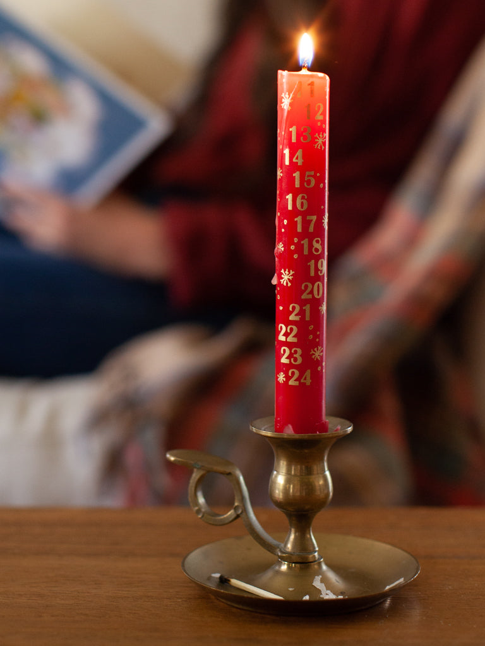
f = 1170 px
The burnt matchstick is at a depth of 0.500 meters.
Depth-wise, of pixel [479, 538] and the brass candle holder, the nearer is the brass candle holder.
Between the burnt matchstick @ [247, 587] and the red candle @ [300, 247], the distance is 0.146 meters.
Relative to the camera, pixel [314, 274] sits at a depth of 0.493 meters.
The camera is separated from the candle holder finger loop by 0.514 meters.
